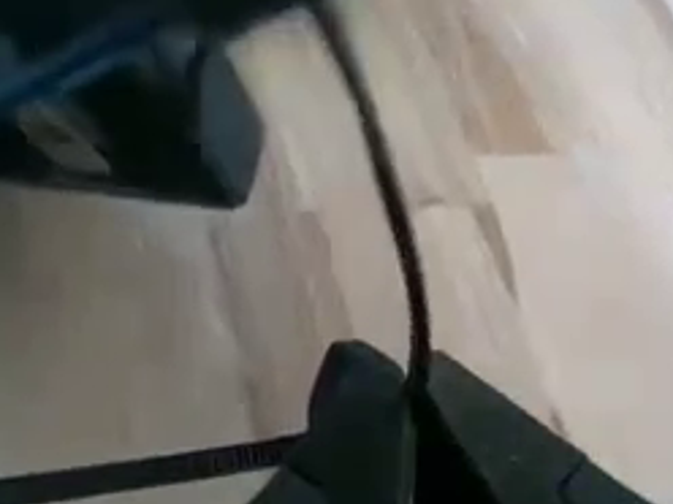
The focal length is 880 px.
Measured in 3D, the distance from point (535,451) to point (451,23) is 6.5 in.
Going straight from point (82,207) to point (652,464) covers 4.6 in.
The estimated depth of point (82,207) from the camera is 6.2 in.
